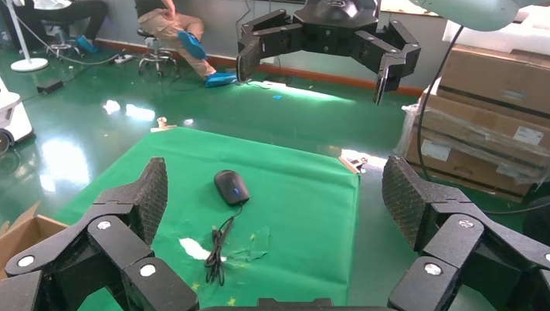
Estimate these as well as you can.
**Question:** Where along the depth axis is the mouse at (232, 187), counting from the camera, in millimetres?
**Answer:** 729

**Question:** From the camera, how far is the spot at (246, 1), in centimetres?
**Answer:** 286.1

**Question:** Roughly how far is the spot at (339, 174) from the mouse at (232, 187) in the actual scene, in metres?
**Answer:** 0.271

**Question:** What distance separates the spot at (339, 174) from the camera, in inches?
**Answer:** 32.8

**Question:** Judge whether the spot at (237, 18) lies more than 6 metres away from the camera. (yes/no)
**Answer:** no

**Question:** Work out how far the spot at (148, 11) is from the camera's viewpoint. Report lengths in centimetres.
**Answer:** 267.4

